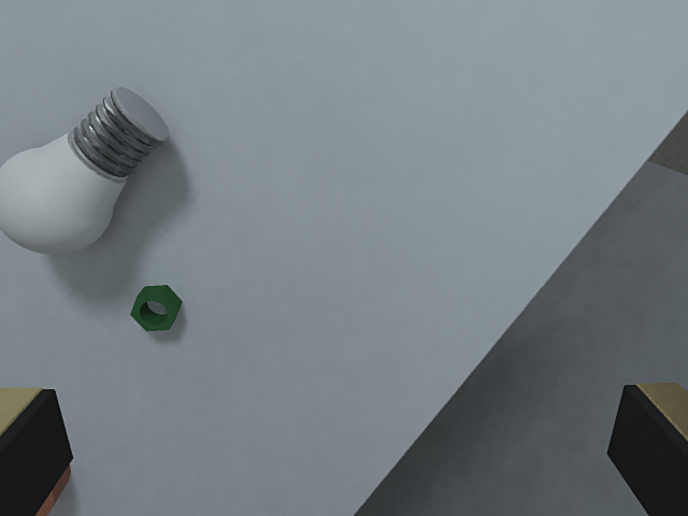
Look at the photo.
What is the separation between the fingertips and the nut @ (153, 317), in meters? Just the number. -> 0.183
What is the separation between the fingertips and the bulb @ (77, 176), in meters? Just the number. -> 0.150
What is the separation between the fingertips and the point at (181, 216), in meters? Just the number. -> 0.167
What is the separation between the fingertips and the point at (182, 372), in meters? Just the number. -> 0.198
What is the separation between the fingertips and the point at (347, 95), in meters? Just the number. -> 0.156
